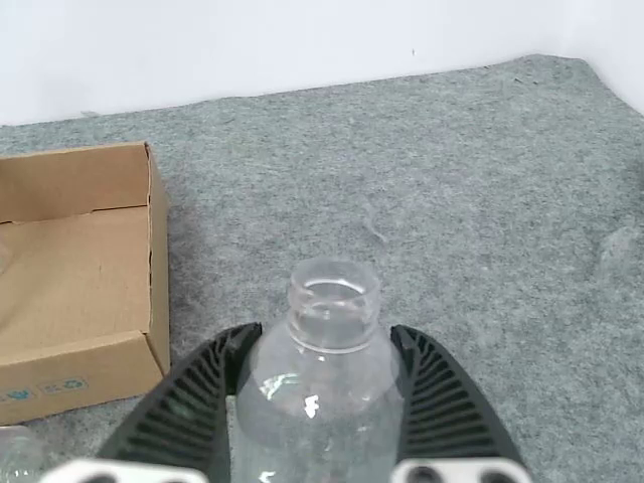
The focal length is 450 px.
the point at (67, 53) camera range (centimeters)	38.5
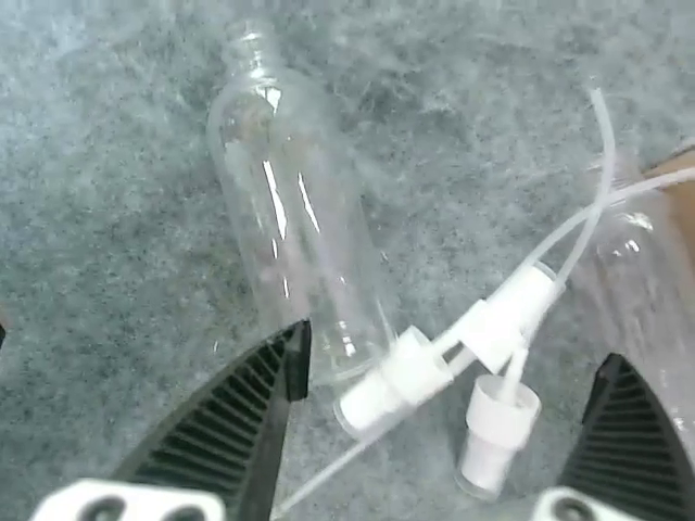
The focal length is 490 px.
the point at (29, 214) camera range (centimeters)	17.9
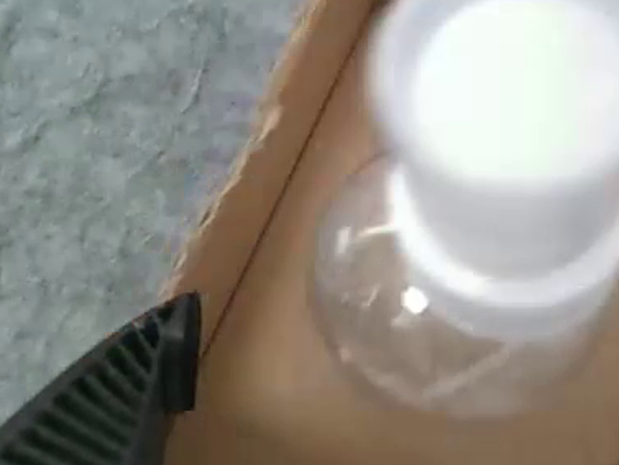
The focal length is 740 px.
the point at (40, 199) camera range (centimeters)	21.2
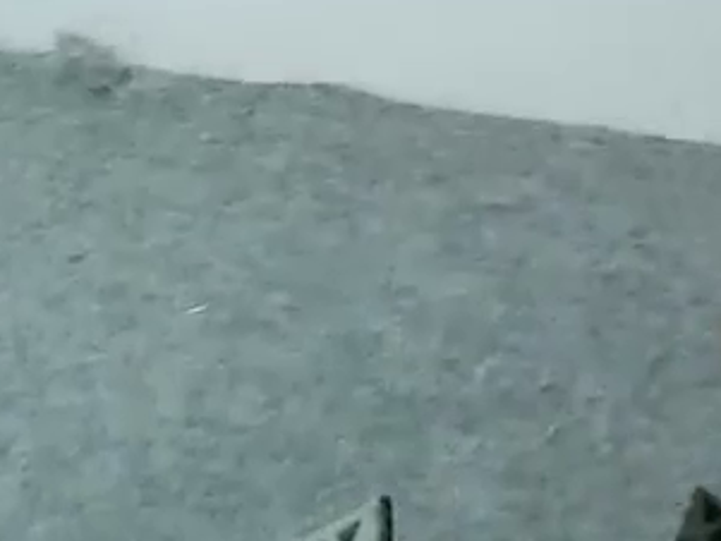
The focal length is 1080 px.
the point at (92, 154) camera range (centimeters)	42.4
